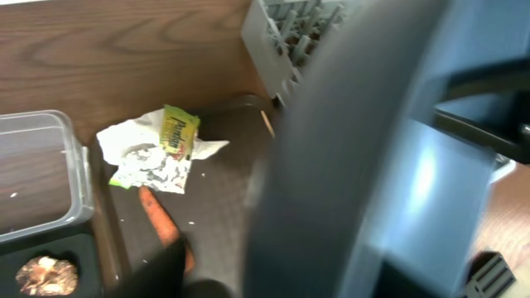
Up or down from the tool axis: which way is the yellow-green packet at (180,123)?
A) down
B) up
A)

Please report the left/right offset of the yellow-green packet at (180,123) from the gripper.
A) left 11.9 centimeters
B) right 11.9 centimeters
A)

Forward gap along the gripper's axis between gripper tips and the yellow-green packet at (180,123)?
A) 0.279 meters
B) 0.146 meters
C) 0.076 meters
A)

